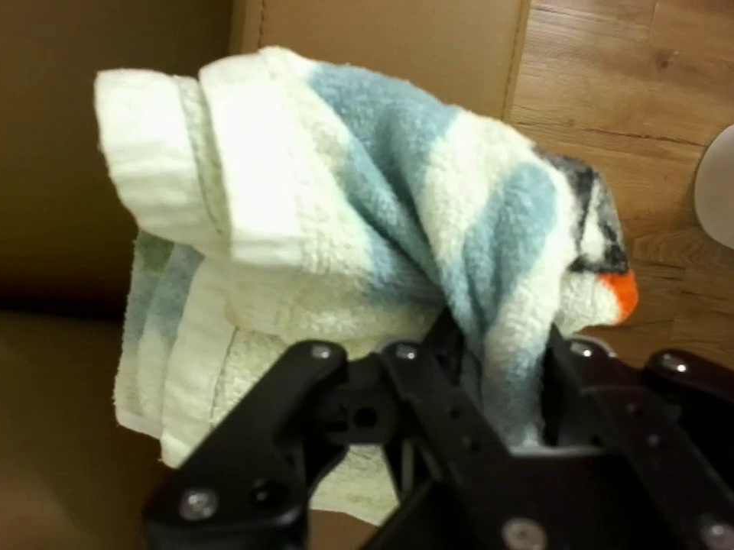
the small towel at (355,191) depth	15 centimetres.
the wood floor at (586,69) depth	90 centimetres.
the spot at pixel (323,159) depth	16 centimetres.
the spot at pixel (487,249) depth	14 centimetres.
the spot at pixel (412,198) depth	15 centimetres.
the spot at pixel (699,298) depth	100 centimetres.
